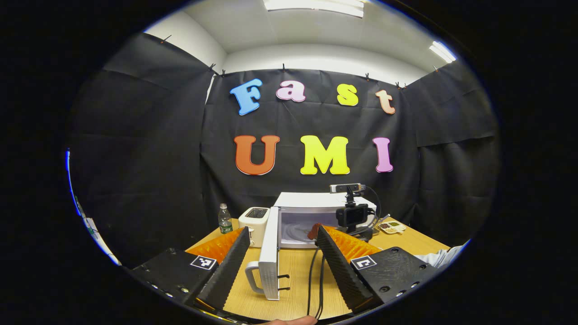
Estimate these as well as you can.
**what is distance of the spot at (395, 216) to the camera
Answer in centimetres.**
84

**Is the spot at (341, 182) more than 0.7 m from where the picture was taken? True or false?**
True.

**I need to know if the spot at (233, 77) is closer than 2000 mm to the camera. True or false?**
True.

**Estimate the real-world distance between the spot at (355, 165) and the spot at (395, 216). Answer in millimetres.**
623

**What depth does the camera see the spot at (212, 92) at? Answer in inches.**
38

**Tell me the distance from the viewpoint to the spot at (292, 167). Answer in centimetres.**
92

